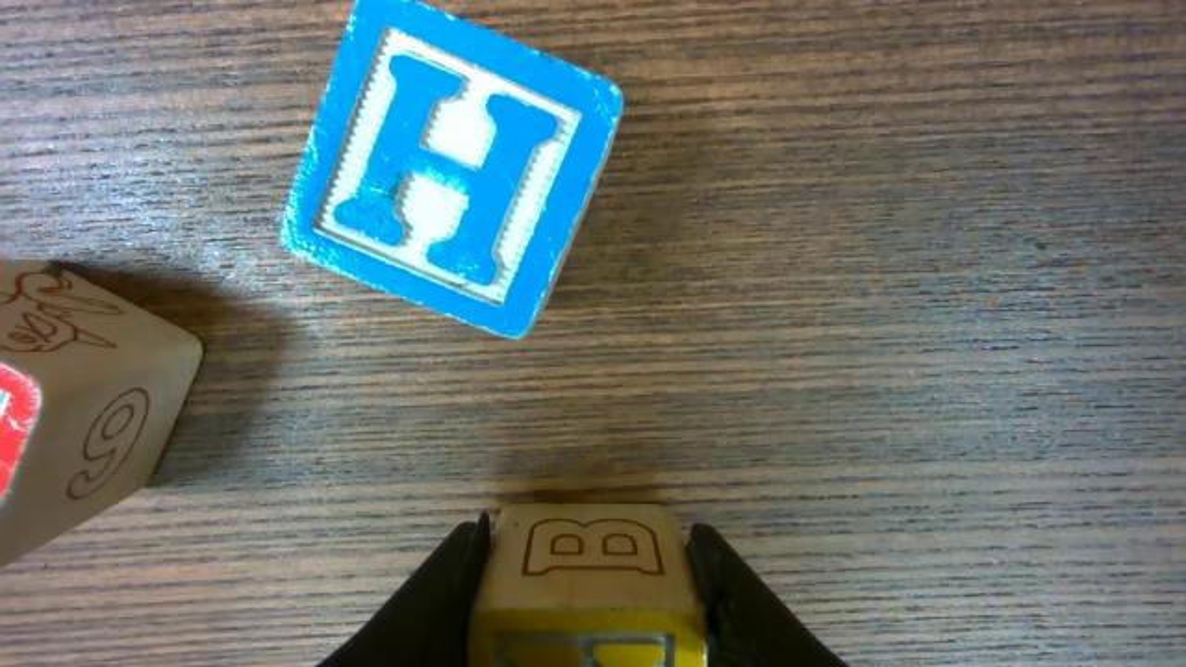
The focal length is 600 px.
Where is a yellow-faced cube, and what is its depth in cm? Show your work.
Pixel: (586, 603)
Endpoints: (480, 585), (693, 585)
Span in pixels = 693 - 480 = 213 px
Actual span ~ 2.8 cm
Distance from the camera = focal length * actual span / span in pixels = 600 * 2.8 / 213 = 7.9 cm
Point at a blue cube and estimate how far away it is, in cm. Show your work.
Pixel: (464, 136)
Endpoints: (317, 114), (581, 216)
Span in pixels = sqrt((581 - 317)**2 + (216 - 114)**2) = 283 px
Actual span ~ 3.2 cm
Distance from the camera = focal length * actual span / span in pixels = 600 * 3.2 / 283 = 6.8 cm
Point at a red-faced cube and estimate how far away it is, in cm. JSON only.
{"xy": [97, 360], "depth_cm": 8.0}
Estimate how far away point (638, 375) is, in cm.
10.3
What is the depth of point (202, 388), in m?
0.10
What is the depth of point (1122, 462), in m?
0.10
